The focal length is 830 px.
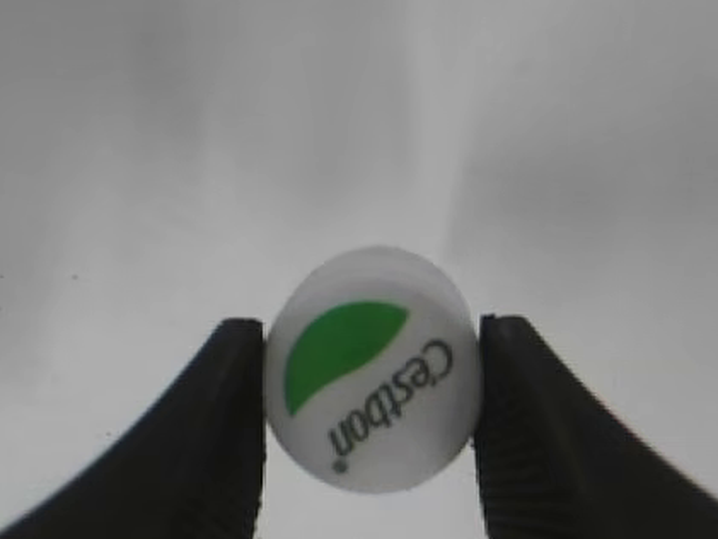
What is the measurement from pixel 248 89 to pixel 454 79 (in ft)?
0.124

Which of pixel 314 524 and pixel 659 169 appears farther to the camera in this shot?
pixel 314 524

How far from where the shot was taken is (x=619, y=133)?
0.478 feet

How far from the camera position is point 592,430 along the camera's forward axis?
8.8 cm

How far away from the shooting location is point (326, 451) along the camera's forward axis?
0.112 meters

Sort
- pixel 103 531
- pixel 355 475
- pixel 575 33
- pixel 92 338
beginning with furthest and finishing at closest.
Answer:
pixel 92 338 > pixel 575 33 > pixel 355 475 > pixel 103 531

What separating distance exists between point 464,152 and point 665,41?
39 millimetres

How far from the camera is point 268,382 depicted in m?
0.111

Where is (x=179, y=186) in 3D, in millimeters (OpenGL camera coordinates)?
(-34, 16, -158)

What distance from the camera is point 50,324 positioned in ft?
0.548

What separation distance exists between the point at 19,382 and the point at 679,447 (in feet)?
0.418

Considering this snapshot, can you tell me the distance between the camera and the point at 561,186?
149 millimetres

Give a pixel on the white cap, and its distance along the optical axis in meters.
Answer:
(370, 367), 0.109 meters

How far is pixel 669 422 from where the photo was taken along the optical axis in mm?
156

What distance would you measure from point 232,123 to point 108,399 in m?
0.060

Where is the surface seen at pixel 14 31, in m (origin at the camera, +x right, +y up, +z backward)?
(-0.064, 0.044, -0.155)

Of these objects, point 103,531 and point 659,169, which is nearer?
point 103,531

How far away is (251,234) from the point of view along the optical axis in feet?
0.519
